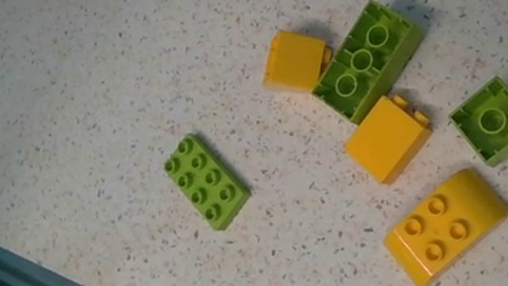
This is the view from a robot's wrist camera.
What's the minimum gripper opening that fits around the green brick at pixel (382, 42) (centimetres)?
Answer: approx. 3.6 centimeters
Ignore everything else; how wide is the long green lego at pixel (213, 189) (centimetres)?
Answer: approx. 3.2 centimeters
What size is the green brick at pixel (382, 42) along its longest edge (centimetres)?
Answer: approx. 6.4 centimeters
